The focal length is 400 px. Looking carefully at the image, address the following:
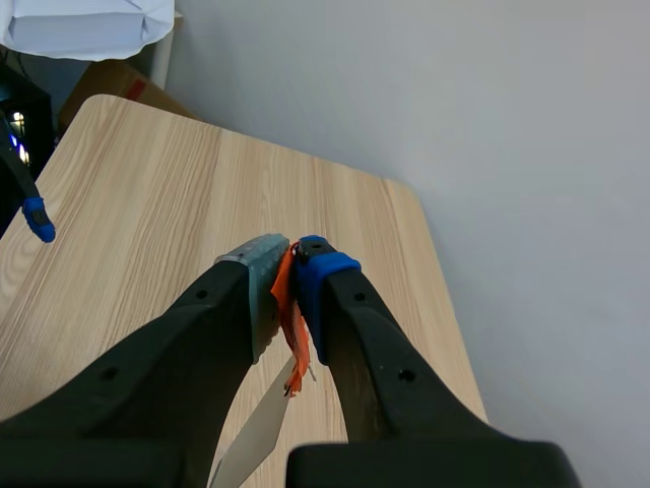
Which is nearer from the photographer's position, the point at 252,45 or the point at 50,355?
the point at 50,355

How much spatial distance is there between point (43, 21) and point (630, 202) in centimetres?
102.2

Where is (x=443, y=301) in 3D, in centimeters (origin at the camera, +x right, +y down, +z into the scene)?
(18.1, 9.6, 64.1)

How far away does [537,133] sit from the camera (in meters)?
0.650

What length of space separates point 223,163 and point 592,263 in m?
0.665

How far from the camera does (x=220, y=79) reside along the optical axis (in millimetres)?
902

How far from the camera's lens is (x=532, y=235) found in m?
0.736

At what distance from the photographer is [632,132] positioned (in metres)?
0.588

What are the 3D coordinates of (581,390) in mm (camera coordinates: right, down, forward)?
(539, 321, 845)

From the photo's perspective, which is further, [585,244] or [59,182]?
[585,244]

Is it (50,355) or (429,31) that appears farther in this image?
(429,31)

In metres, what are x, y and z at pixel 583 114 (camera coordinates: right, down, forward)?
(0.390, -0.197, 0.607)

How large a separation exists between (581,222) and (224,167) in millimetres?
610

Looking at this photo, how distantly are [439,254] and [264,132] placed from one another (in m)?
0.479

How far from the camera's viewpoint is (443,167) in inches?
29.70

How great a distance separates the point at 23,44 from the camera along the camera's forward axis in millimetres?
647

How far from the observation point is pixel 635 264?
674 millimetres

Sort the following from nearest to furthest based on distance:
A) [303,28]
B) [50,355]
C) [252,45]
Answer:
[50,355] → [303,28] → [252,45]

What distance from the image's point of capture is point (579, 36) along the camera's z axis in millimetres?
564

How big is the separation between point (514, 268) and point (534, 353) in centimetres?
21.6

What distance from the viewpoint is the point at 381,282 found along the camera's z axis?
60.8 cm

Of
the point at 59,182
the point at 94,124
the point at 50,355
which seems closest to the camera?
the point at 50,355

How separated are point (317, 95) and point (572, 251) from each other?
56.8 cm
